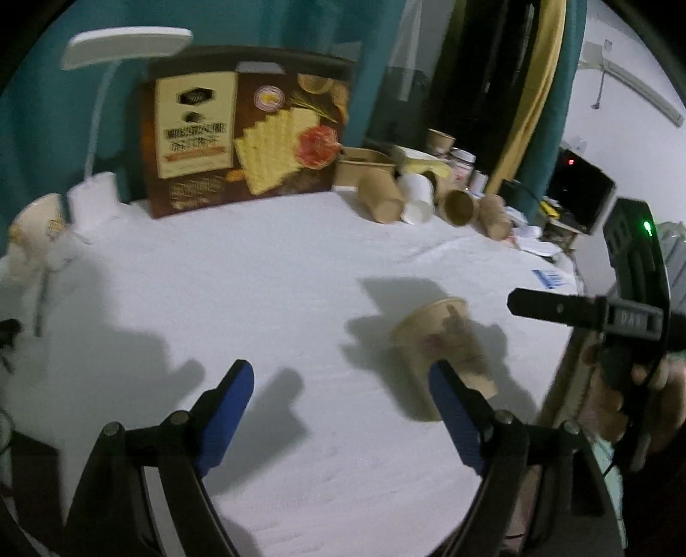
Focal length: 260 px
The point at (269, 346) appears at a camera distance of 22.0 centimeters.
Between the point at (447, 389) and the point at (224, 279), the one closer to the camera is the point at (447, 389).
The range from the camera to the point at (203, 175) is 32.7 centimeters.
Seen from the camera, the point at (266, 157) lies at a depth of 36.3 centimeters.
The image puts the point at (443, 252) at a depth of 39.1 centimeters.
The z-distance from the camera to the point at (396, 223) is 43.2 centimeters.
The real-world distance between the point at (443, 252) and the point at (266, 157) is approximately 31.7 centimeters.
